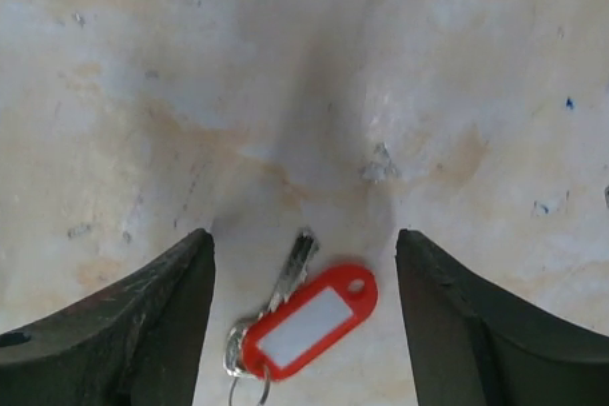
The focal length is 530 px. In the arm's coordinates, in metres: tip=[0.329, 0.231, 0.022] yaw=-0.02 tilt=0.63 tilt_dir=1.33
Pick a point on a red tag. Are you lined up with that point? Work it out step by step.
Red tag: pixel (326, 309)
Going straight down, the gripper lands at: (304, 227)
Offset right in the image ~ 0.008 m
Offset up in the image ~ -0.028 m
Image right, in the arm's axes = (cos(yaw), sin(yaw)) = (cos(-0.02), sin(-0.02)) = (1.000, -0.020)
Image up, in the arm's axes = (-sin(yaw), cos(yaw)) = (0.020, 1.000)
Move = offset right * image right + offset up * image up = 0.008 * (1.000, -0.020) + (-0.028) * (0.020, 1.000) = (0.007, -0.028) m
Goal = tip + move = (0.329, 0.231) + (0.007, -0.028) = (0.336, 0.203) m
Length of the move = sqrt(0.007**2 + (-0.028)**2) = 0.029 m
Lined up (within 0.02 m)? 0.029 >= 0.02, so no
